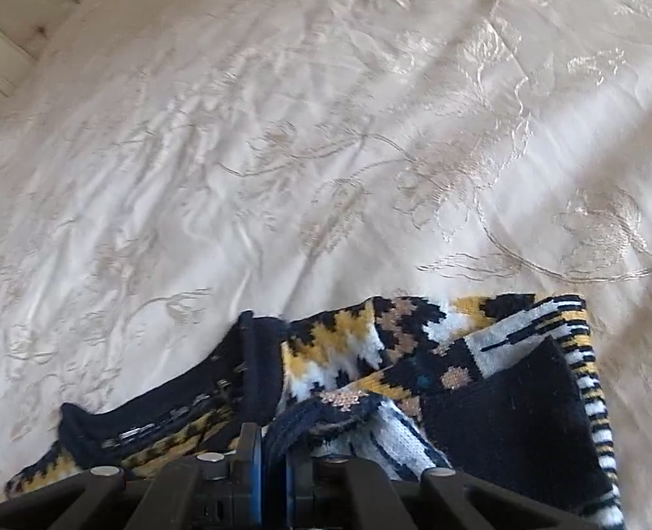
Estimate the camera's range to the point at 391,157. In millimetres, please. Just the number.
301
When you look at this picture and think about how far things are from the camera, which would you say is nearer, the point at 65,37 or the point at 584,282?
point at 584,282
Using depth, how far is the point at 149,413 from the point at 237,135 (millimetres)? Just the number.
245
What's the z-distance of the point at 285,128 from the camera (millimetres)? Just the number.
378
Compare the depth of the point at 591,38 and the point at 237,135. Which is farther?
point at 237,135
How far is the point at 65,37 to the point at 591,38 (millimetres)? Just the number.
1312
